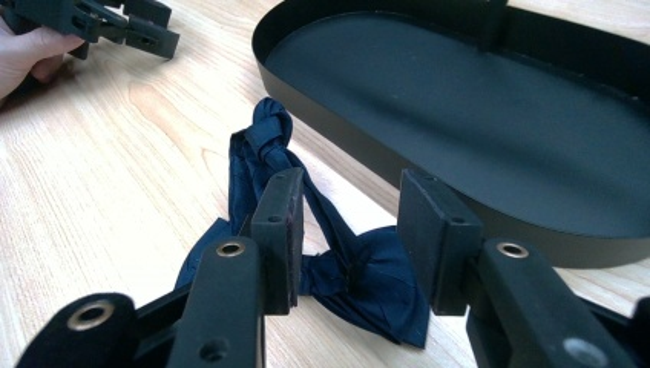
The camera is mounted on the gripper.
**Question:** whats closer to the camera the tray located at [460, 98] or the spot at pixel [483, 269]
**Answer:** The spot at pixel [483, 269], by the look of it.

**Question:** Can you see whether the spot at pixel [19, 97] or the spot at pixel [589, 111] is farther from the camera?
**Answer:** the spot at pixel [19, 97]

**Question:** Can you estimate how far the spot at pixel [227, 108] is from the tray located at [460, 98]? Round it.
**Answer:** Just about 17 cm.

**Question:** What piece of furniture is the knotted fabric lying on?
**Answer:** Table

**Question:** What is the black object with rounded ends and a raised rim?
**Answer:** An oval tray

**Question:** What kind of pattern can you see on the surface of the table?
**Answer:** The table has a light wood-grain pattern.

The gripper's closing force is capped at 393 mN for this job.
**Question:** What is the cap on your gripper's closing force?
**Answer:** 393 mN

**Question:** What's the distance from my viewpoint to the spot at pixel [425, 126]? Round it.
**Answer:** About 21 cm from the camera.

